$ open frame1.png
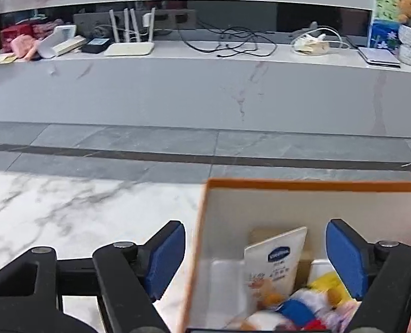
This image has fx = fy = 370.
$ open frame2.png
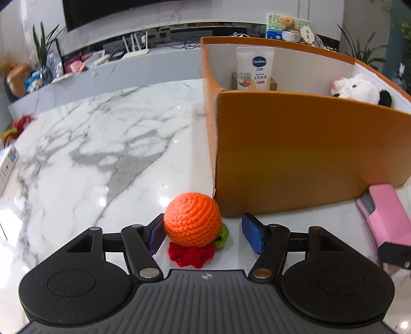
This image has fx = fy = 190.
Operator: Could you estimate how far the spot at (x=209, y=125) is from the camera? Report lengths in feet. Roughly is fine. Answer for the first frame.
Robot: 5
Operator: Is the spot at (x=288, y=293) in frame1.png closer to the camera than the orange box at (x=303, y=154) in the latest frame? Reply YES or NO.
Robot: NO.
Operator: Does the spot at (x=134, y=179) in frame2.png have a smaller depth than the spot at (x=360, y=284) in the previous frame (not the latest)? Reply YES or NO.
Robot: NO.
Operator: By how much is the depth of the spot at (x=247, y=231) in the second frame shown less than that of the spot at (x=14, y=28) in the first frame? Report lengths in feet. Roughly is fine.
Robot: 5
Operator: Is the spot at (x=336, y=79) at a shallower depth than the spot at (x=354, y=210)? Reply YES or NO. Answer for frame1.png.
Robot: NO.
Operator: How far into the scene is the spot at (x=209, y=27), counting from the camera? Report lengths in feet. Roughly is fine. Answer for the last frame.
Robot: 4
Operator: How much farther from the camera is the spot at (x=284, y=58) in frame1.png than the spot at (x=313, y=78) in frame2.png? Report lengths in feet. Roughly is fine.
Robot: 4
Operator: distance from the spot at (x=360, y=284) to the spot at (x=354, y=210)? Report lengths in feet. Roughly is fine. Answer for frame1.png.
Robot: 1
